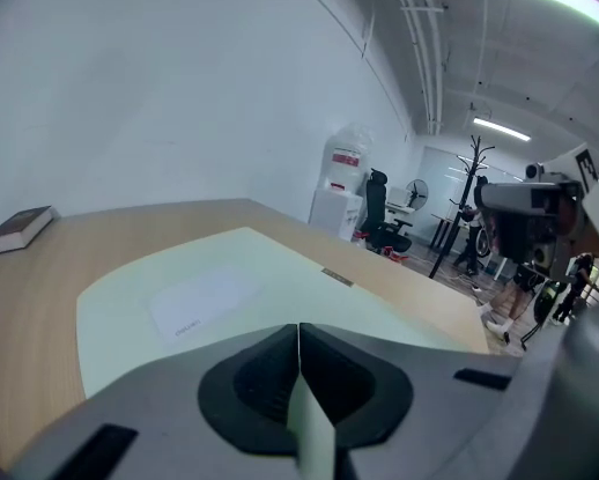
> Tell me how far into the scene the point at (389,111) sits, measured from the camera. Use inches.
About 71.7 in
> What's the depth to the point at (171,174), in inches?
About 21.8 in
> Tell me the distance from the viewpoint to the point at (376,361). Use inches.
About 2.7 in
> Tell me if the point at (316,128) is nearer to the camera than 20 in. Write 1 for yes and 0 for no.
0
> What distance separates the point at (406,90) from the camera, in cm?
About 206.7 cm
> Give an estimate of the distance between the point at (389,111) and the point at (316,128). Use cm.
About 161.6 cm
